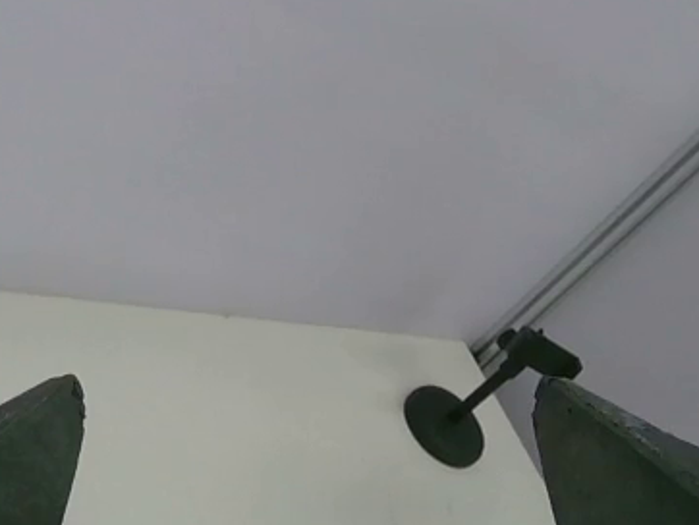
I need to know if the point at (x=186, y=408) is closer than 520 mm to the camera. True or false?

false

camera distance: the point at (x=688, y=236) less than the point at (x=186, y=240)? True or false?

false

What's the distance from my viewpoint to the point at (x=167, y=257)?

about 732 mm

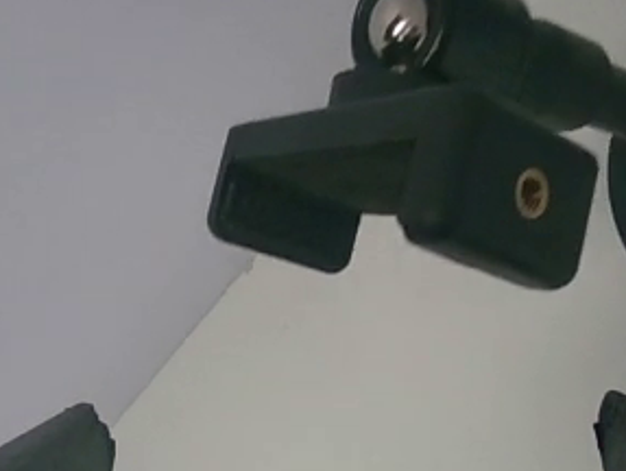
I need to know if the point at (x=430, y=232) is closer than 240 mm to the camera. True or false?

true

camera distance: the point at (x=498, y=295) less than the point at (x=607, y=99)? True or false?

false

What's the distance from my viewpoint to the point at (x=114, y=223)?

about 446 mm

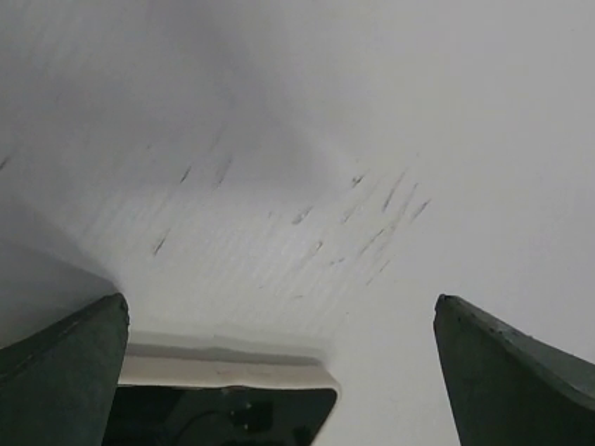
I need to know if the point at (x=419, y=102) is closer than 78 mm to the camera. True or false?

false

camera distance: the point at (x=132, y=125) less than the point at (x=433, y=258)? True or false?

true

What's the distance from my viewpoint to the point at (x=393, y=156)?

about 188 mm

